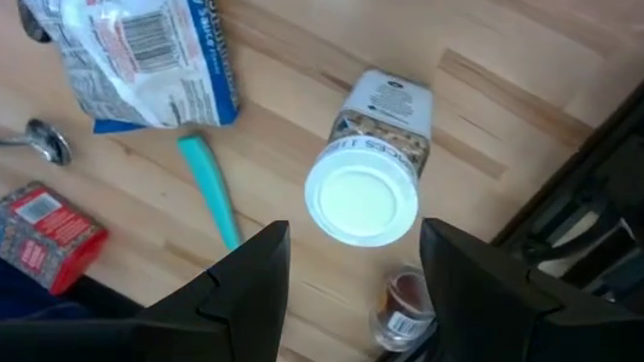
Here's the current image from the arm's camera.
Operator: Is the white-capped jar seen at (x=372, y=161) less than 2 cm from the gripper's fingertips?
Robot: No.
